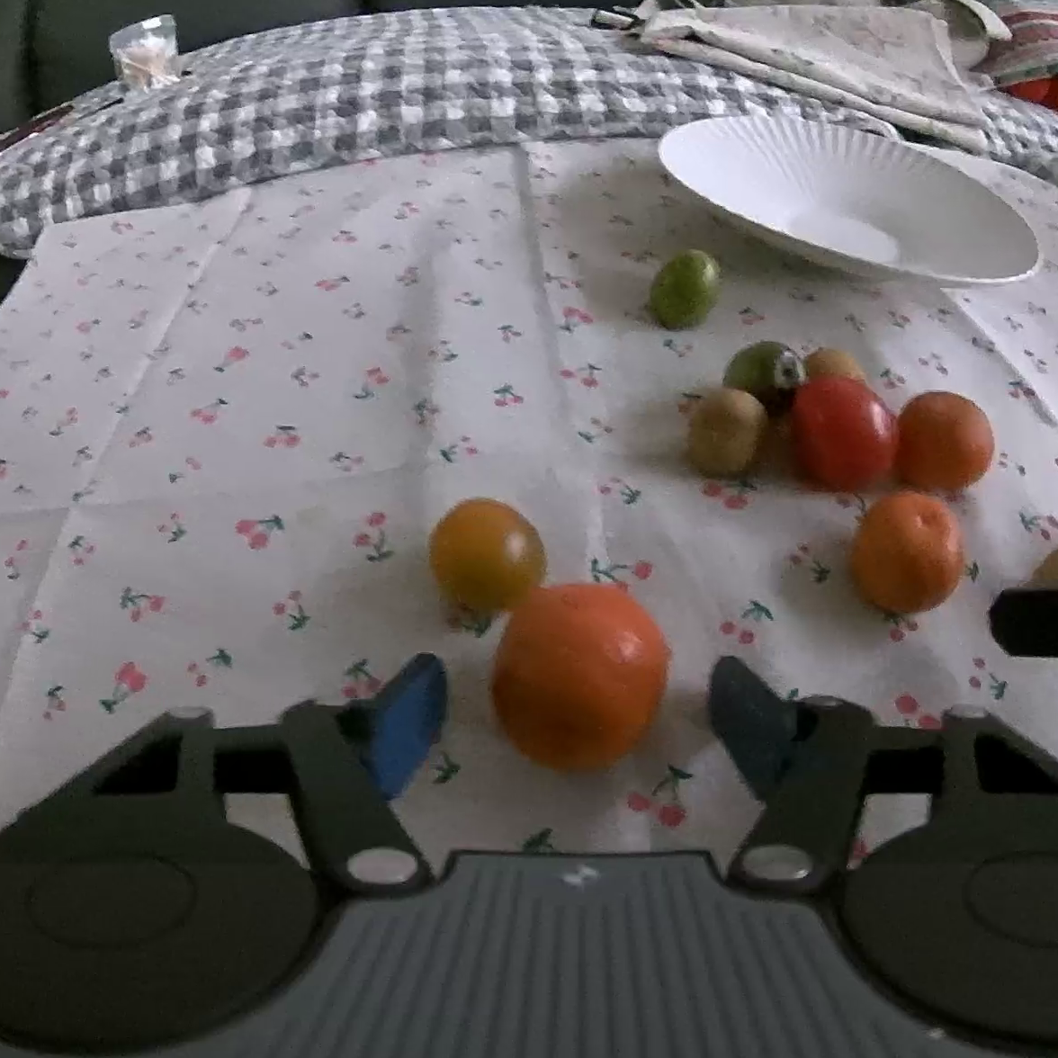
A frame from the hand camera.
Q: Measure the straight-line distance from the orange fruit at pixel (x=579, y=671) to the green fruit at pixel (x=685, y=286).
(A) 0.40 m
(B) 0.19 m
A: B
Q: I'm about to grab the green fruit at pixel (x=685, y=286). How wide is it?
(A) 0.06 m
(B) 0.03 m
A: B
Q: Tell me how far into the scene the white ribbed bowl sits, measured from the camera.
(A) 0.74 m
(B) 0.35 m
(C) 1.55 m
A: B
Q: Set the gripper width for the orange fruit at pixel (x=579, y=671): how wide is it?
(A) 0.07 m
(B) 0.04 m
(C) 0.02 m
A: B
Q: which one closer to camera, the green fruit at pixel (x=685, y=286) or the orange fruit at pixel (x=579, y=671)?
(A) the orange fruit
(B) the green fruit
A: A
